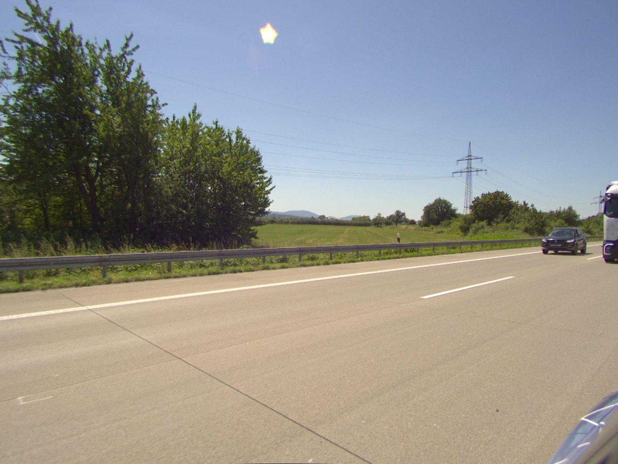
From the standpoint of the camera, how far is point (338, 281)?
1085 centimetres

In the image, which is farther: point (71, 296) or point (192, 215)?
point (192, 215)

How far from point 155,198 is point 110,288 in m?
12.3

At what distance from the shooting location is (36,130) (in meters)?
17.5

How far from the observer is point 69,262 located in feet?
32.9

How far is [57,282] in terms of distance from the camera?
31.1 feet

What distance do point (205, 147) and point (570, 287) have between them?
62.8 ft

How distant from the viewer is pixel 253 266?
545 inches

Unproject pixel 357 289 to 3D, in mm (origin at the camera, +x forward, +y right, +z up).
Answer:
(9381, 1157, -1342)

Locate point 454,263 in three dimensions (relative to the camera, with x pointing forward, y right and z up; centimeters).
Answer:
(1684, 618, -129)

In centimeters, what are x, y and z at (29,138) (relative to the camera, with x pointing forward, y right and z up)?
(1733, -1322, 425)

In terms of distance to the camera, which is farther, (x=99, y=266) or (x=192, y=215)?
(x=192, y=215)

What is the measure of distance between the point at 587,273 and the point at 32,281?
17326 mm

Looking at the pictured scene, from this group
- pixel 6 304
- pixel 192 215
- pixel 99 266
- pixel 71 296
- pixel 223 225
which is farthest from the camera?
pixel 223 225

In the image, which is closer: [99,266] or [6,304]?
[6,304]

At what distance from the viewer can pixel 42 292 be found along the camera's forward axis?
27.8 ft

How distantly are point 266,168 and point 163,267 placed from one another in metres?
15.8

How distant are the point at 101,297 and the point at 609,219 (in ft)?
71.7

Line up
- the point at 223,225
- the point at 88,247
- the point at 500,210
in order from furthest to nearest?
the point at 500,210
the point at 223,225
the point at 88,247

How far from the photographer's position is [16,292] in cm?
848

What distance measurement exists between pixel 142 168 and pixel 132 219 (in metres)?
5.76

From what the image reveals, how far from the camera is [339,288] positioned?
954 centimetres

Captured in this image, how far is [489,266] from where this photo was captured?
50.6 ft
